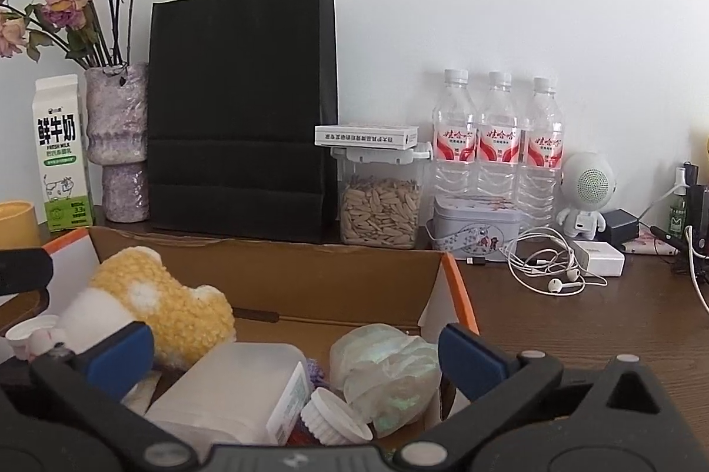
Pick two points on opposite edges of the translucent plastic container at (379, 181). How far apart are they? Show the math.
Real span: about 9.9 cm
Edge pixels: (340, 200), (421, 195)
Span in the image = sqrt((421 - 340)^2 + (200 - 195)^2) = 81 px
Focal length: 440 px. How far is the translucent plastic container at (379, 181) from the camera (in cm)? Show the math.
Depth = focal length * real span / span in the image = 440 * 9.9 / 81 = 53.8 cm
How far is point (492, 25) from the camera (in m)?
0.525
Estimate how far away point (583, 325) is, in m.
0.335
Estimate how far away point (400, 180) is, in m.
0.516
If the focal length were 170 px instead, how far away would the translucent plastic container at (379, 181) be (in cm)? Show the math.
Depth = focal length * real span / span in the image = 170 * 9.9 / 81 = 20.8 cm
